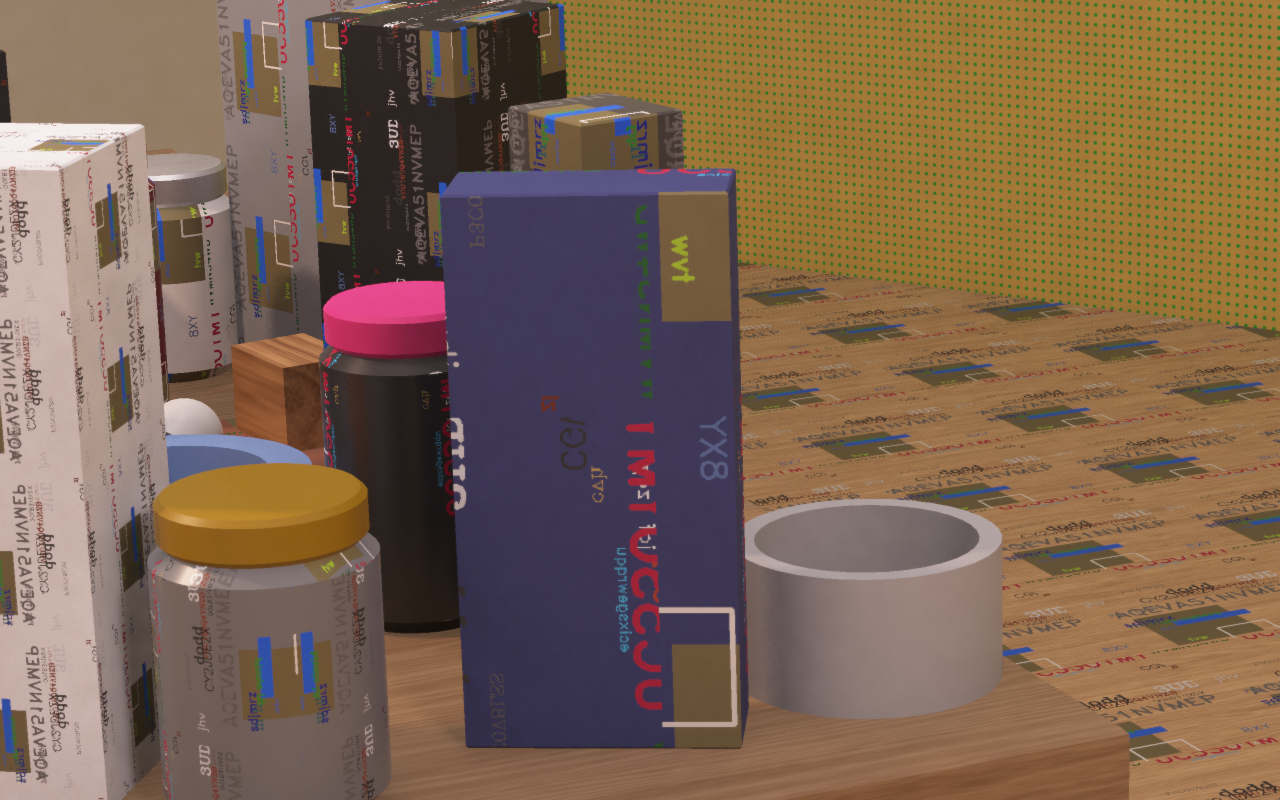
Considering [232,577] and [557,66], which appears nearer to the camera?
[232,577]

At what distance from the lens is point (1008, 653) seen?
3.408 m

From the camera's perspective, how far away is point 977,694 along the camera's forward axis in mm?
1128

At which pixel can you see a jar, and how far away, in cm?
(269, 636), 101.1 cm

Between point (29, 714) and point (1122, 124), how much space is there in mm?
3799

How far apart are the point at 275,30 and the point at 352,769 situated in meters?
0.558

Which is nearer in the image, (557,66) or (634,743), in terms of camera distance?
(634,743)

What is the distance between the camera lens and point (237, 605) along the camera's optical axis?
1008 mm

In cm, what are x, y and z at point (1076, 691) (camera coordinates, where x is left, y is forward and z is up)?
(-42.4, 329.5, -28.3)

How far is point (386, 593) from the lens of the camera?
120.4 cm

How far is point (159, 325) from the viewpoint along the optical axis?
1.465 meters

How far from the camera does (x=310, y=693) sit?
1.019 metres

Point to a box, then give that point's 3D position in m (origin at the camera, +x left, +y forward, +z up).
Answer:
[597,457], at (0.013, 1.069, -0.018)

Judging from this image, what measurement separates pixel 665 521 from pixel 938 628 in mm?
104

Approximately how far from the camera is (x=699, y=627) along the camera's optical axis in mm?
1081

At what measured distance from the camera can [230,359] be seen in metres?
1.576

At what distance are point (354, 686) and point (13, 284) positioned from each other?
15.8cm

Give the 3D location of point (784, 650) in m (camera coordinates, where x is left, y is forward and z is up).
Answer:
(-0.048, 1.119, -0.083)

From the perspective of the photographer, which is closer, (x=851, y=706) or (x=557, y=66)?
(x=851, y=706)
